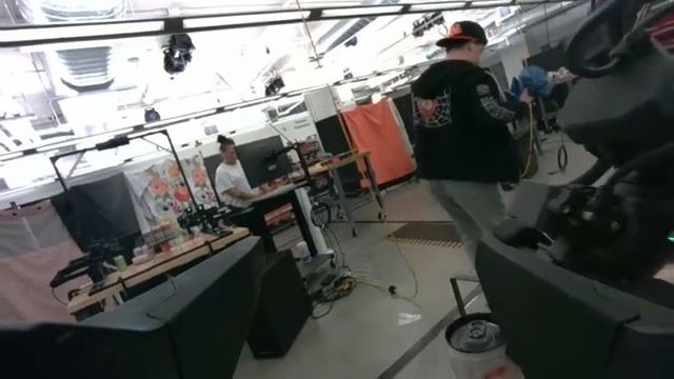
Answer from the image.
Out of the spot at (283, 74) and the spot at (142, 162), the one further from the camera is the spot at (283, 74).
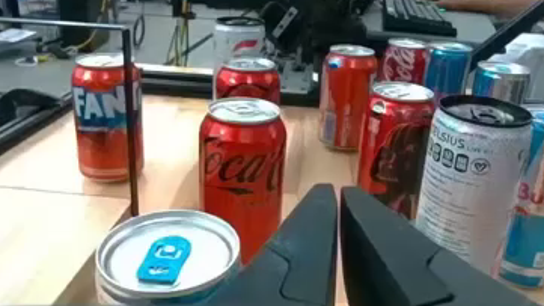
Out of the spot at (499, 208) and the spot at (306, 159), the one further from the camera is the spot at (306, 159).
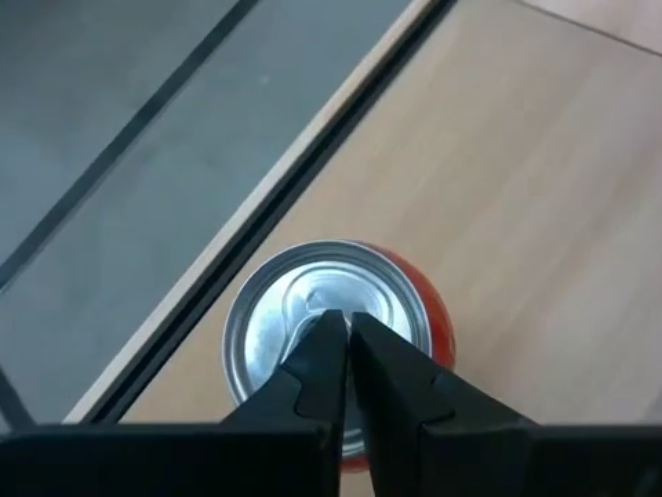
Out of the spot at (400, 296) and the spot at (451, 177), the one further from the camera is the spot at (451, 177).
